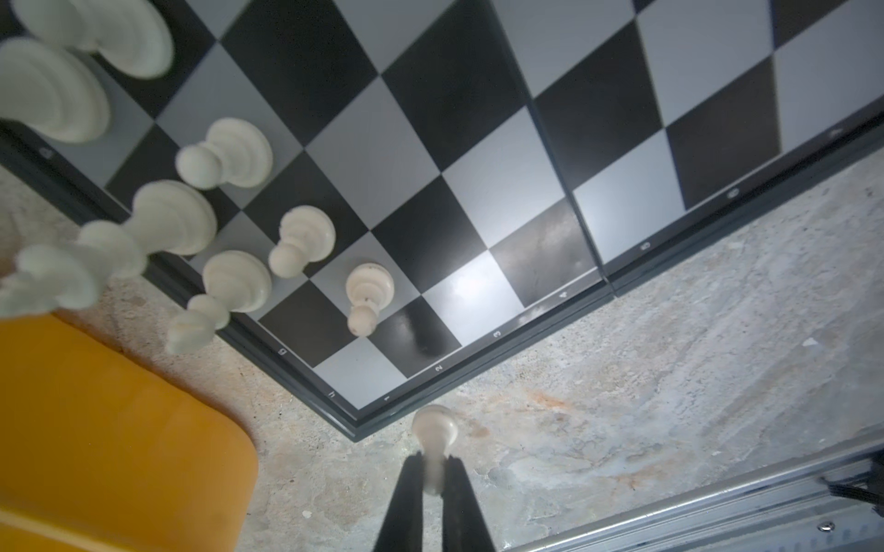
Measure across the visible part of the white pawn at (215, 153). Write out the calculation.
Physical span ≈ 2.3 cm
Endpoints: (177, 155), (271, 151)
Span in pixels = sqrt((271 - 177)^2 + (155 - 151)^2) = 94 px
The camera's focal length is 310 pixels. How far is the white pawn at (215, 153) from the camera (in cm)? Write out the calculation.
Distance from the camera = focal length * physical span / span in pixels = 310 * 2.3 / 94 = 7.6 cm
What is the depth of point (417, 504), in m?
0.071
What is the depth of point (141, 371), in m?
0.140
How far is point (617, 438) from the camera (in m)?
0.185
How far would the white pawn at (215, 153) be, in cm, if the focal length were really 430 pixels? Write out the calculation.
Distance from the camera = focal length * physical span / span in pixels = 430 * 2.3 / 94 = 10.5 cm
